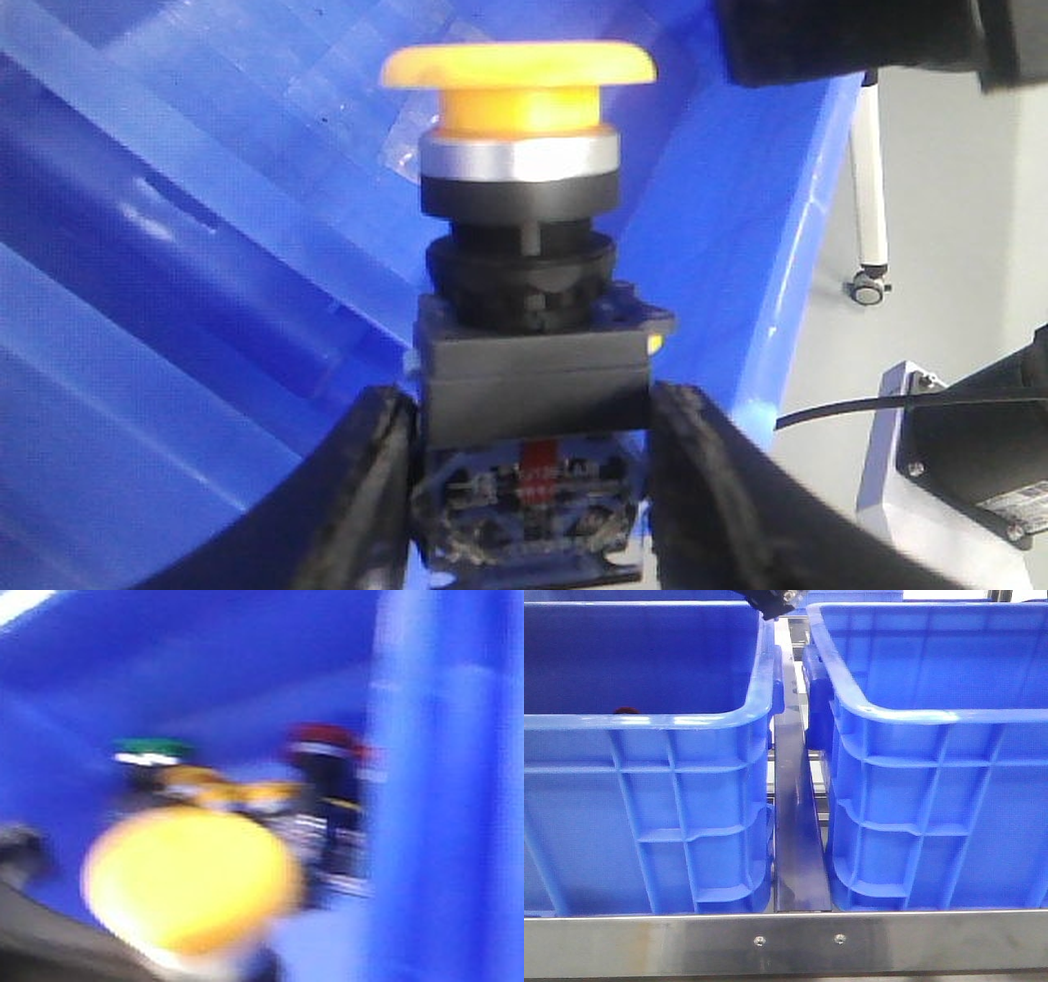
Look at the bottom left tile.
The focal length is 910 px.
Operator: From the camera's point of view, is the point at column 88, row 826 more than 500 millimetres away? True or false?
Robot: True.
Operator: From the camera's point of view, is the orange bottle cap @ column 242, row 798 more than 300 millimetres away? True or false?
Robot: True.
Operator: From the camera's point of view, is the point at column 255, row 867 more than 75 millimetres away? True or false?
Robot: True.
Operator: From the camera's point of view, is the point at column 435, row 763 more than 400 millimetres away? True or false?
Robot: False.
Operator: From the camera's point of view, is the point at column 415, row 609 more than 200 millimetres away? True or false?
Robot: True.
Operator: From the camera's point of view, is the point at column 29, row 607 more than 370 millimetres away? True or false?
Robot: True.
